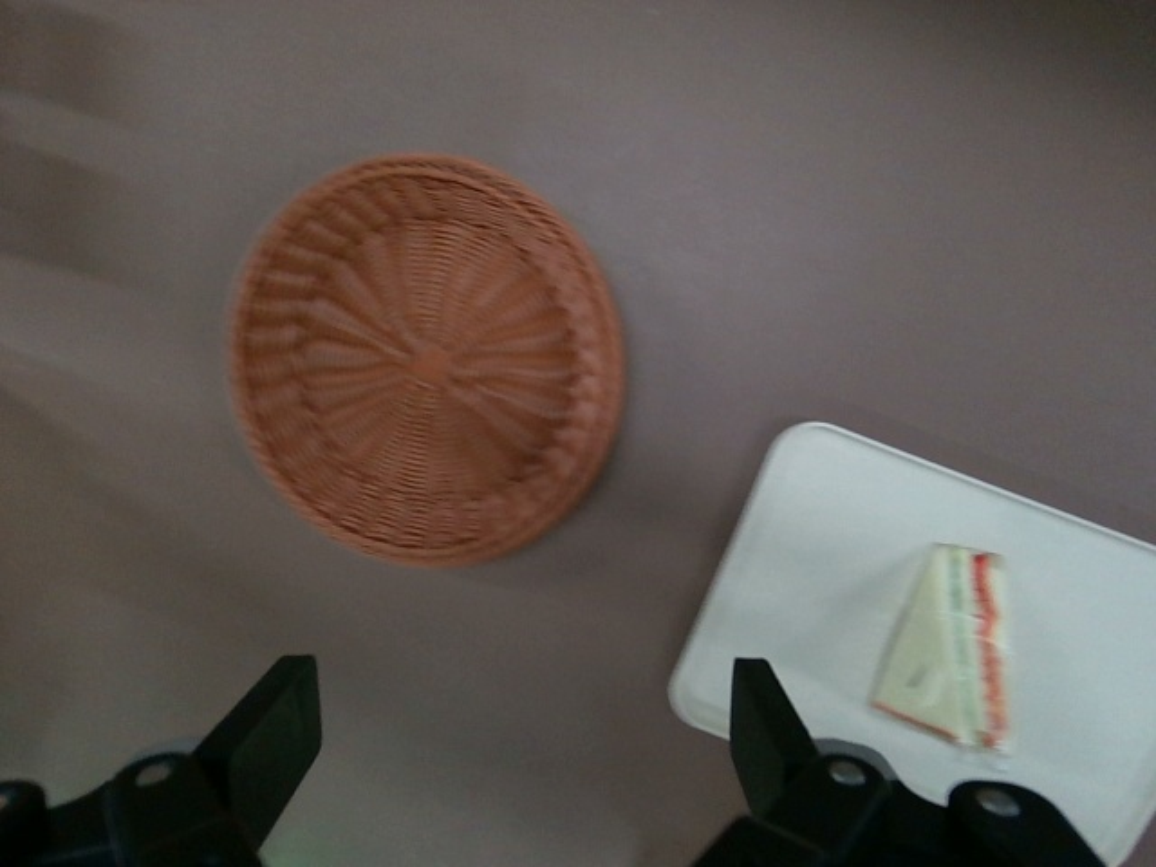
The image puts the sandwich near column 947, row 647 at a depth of 0.537 m.
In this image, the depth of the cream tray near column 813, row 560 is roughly 0.543 m.
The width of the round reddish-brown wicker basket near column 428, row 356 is 0.291 m.
